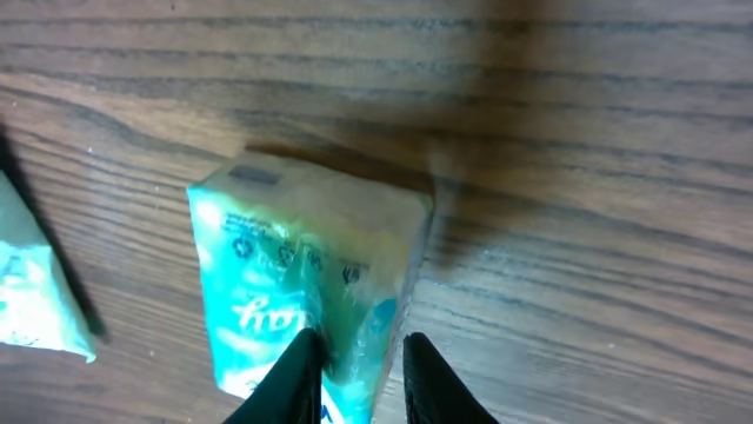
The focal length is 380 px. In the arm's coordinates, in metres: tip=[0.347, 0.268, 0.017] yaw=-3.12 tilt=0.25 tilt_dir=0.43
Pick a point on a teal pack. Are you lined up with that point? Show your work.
Teal pack: pixel (310, 233)
Going straight down, the gripper lands at: (372, 350)
Gap right in the picture ≈ -0.012 m
Gap up in the picture ≈ 0.035 m
Picture right, in the arm's axes = (cos(yaw), sin(yaw)) = (cos(-3.12), sin(-3.12)) = (-1.000, -0.022)
Picture up, in the arm's axes = (-sin(yaw), cos(yaw)) = (0.022, -1.000)
Move = gap right × picture right + gap up × picture up = -0.012 × (-1.000, -0.022) + 0.035 × (0.022, -1.000) = (0.013, -0.035) m
Goal = tip + move = (0.347, 0.268) + (0.013, -0.035) = (0.360, 0.233) m
Distance to move = √(0.013² + (-0.035)²) = 0.037 m
Lined up (within 0.02 m)? 0.037 ≥ 0.02, so no
